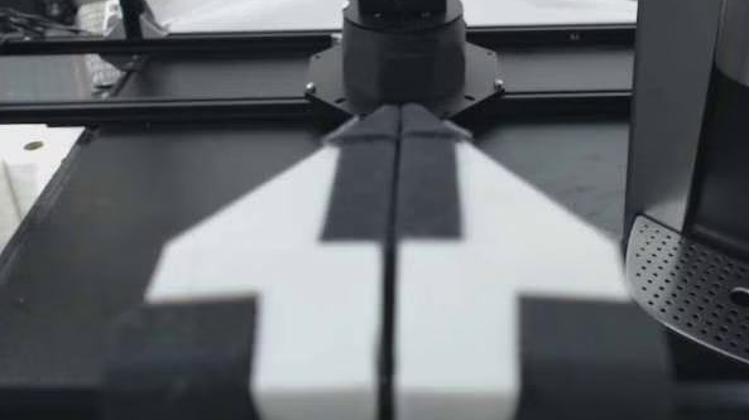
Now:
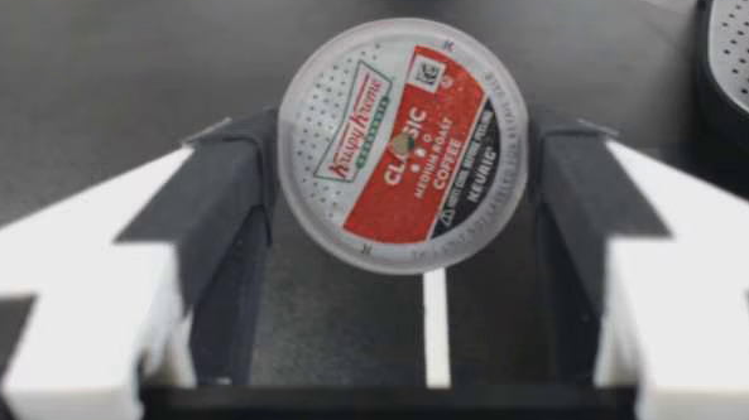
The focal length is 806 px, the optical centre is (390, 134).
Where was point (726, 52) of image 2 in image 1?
[638, 275]
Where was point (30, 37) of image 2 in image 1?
[100, 249]
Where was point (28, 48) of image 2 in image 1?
[97, 258]
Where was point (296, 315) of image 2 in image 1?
out of view
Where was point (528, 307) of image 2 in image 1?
out of view
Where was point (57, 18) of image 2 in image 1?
[121, 236]
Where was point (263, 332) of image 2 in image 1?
out of view
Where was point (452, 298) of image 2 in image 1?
out of view
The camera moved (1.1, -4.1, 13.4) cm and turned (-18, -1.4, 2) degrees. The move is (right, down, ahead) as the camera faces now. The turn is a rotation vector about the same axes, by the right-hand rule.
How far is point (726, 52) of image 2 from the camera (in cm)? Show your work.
Match in image 1: (638, 275)
Lens distortion: small
With the camera's turn undone = (638, 275) rotated by (18, 1.4, -2) degrees = (659, 11)
Parallax in x = 659 - 726 = -67 px
Pixels from centre = 659 - 390 = 269 px
Depth = (focal length * move right - pixels from centre * move ahead) / parallax = (806 * 1.1 - 269 * 13.4) / (-67) = (886.6 - 3604.6) / (-67) = -2718 / (-67) = 40.6 cm
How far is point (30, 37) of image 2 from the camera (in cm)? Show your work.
Match in image 1: (100, 249)
Lens distortion: small
With the camera's turn undone = (100, 249) rotated by (18, 1.4, -2) degrees = (121, 4)
Parallax in x = 121 - 30 = 91 px
Pixels from centre = 121 - 390 = -269 px
Depth = (focal length * move right - pixels from centre * move ahead) / parallax = (806 * 1.1 - (-269) * 13.4) / 91 = (886.6 - (-3604.6)) / 91 = 4491.2 / 91 = 49.4 cm
